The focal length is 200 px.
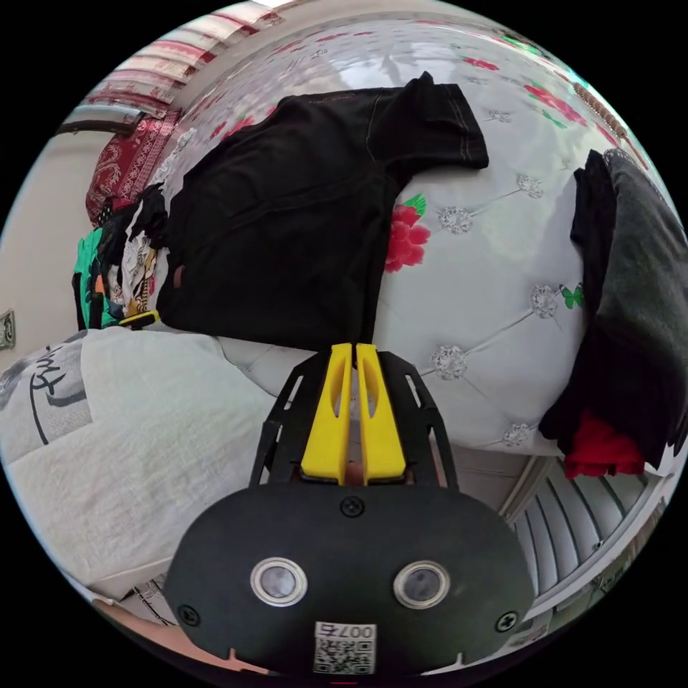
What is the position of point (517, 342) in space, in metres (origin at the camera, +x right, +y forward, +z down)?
(0.175, 0.162, -0.011)

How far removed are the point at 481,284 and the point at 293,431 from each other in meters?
0.210

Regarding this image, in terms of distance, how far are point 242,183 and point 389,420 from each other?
0.451 metres

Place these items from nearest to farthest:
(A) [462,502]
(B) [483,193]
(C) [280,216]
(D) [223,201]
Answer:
(A) [462,502]
(B) [483,193]
(C) [280,216]
(D) [223,201]

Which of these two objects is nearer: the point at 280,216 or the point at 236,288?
the point at 280,216

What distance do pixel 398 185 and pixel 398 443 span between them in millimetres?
261

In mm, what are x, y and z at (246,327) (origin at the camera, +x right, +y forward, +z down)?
(-158, 294, -40)

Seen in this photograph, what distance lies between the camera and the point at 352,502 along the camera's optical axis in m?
0.047

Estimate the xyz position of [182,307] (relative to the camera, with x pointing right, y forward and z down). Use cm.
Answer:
(-38.0, 37.0, -10.7)

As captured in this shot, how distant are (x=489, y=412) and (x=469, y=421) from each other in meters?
0.024

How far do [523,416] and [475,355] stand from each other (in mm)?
98

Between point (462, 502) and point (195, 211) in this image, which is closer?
point (462, 502)

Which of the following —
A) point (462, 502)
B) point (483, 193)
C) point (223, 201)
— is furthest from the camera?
point (223, 201)

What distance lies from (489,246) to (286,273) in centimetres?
24.8

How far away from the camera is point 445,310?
0.619 feet

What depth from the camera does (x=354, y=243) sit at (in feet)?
0.702

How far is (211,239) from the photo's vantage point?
0.313 meters

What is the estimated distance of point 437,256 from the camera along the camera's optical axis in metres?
0.185

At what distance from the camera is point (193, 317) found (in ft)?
1.168

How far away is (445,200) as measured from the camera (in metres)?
0.170

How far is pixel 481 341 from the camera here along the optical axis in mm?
177

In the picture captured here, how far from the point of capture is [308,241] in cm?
23.6

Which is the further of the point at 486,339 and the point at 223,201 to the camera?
the point at 223,201
